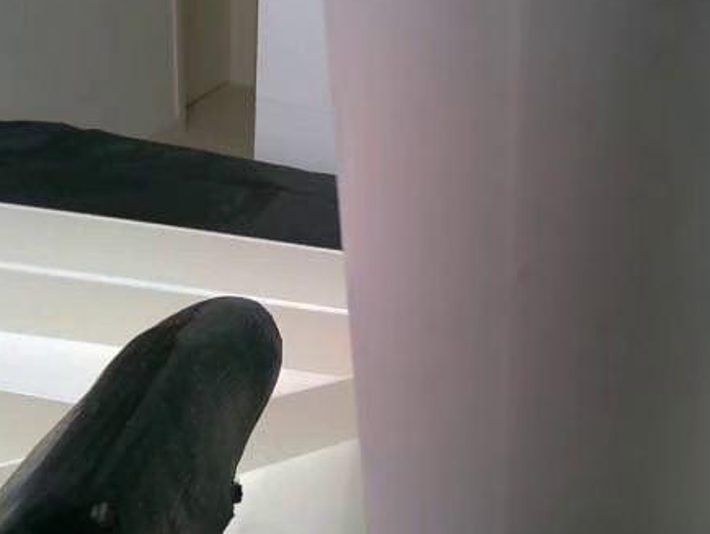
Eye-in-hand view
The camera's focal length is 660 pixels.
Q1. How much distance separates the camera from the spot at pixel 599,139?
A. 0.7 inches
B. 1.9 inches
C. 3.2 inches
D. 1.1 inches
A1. B

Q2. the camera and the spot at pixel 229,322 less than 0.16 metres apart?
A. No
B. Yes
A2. B

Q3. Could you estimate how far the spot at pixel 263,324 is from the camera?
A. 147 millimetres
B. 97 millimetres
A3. B

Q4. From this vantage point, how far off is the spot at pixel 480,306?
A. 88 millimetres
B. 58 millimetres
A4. B

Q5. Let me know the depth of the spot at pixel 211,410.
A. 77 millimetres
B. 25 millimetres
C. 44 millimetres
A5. A

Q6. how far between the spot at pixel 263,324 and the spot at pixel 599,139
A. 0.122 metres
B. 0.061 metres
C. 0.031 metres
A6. B

